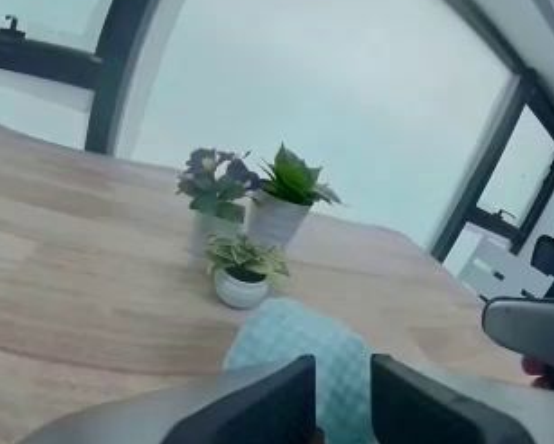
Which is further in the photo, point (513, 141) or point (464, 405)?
point (513, 141)

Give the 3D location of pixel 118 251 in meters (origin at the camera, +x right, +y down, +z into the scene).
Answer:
(-0.202, 0.036, 0.333)

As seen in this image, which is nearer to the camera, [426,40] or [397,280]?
[397,280]

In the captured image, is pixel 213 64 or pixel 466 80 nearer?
pixel 213 64

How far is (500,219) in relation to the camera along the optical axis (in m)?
1.42

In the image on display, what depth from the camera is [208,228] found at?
14.05 inches

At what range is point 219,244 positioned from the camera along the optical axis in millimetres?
290

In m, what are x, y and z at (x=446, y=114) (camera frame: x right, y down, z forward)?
(0.802, -0.538, 1.099)

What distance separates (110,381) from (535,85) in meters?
1.95

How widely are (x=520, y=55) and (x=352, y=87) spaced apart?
97.6cm

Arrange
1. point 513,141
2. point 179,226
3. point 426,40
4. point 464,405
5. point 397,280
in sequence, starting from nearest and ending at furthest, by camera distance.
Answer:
point 464,405 → point 179,226 → point 397,280 → point 426,40 → point 513,141

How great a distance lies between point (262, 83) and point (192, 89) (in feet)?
0.81

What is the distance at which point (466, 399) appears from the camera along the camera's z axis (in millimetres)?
56

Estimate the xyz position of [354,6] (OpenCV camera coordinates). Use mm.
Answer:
(255, -823, 842)

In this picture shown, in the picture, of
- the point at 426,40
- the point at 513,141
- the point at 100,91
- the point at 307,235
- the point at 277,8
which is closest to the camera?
the point at 307,235

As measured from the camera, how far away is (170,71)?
862 mm

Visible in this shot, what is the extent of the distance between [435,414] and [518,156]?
1929 mm

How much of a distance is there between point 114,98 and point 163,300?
0.77 meters

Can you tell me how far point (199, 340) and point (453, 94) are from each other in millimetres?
1418

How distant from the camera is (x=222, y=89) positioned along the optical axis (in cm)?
91.8

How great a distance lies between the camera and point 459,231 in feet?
4.31

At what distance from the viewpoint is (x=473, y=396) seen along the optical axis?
0.06 m

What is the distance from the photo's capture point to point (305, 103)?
989mm
